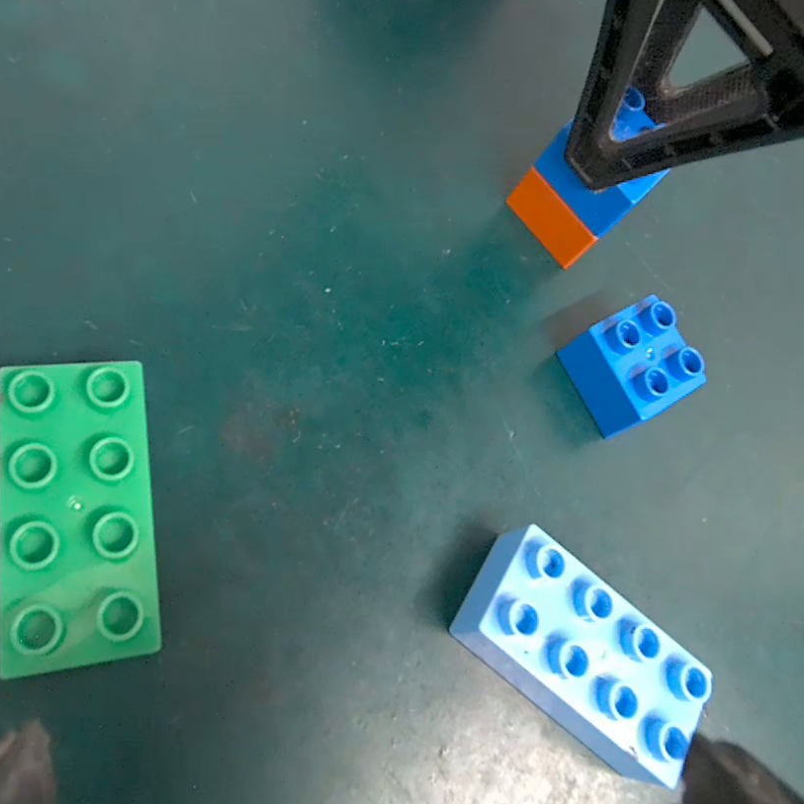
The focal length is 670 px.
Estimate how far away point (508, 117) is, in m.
0.24
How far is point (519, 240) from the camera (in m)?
0.23
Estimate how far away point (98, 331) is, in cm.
17.6
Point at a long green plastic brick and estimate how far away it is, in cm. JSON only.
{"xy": [76, 565], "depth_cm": 14.4}
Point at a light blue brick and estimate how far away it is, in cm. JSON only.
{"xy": [545, 623], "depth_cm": 16.7}
